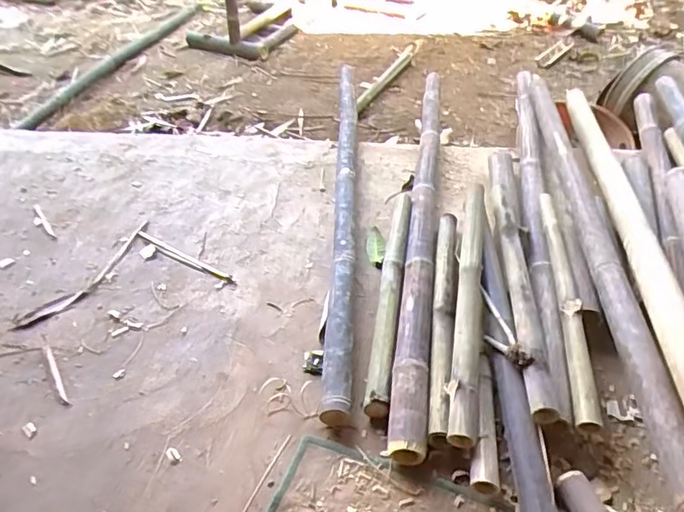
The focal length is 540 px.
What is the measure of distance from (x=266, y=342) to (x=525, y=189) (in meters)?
0.810

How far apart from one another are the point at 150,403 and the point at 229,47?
203.8cm

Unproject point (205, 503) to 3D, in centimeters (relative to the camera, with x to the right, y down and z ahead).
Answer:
(-22.9, 41.5, 89.9)

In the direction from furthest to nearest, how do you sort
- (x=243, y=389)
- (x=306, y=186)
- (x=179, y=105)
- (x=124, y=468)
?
(x=179, y=105) > (x=306, y=186) > (x=243, y=389) > (x=124, y=468)

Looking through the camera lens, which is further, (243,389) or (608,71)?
(608,71)

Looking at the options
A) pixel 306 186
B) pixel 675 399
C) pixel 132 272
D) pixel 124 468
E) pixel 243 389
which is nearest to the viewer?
pixel 675 399

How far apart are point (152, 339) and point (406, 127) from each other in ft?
4.751

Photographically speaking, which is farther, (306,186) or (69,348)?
(306,186)

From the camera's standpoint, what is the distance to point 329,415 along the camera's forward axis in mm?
994

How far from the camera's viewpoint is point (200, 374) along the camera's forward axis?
43.36 inches

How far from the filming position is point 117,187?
1566 millimetres

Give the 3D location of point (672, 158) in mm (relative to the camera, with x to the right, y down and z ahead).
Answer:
(943, -279, 1530)

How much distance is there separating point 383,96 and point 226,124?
27.59 inches

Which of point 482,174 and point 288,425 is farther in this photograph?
point 482,174

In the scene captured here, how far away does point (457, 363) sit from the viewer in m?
0.983

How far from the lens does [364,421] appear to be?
99.2cm

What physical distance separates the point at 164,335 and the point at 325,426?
16.85 inches

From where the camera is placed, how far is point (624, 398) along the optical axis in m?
1.007

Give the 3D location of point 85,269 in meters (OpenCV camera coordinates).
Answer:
(-0.633, 0.033, 1.323)

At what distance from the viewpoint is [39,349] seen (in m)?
1.142

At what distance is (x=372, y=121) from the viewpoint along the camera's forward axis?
2.256m

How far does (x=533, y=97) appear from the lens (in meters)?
1.783

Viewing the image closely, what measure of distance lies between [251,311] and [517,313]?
0.577 metres
